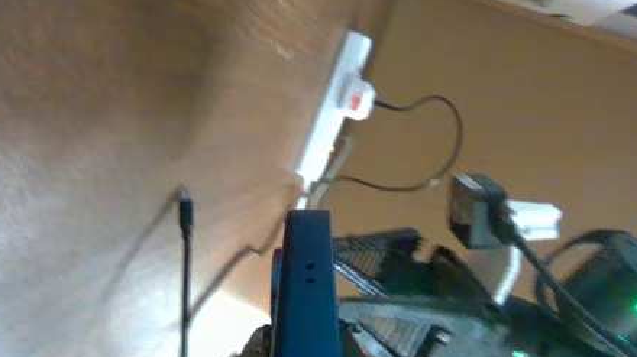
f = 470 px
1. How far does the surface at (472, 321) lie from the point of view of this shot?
0.266 metres
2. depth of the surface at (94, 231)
0.222 metres
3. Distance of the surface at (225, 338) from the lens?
0.630 metres
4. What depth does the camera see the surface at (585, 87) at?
0.927 metres
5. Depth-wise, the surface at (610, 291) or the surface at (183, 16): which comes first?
the surface at (183, 16)
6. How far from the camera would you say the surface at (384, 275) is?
0.354 metres
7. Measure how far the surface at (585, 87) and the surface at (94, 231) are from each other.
0.966 metres
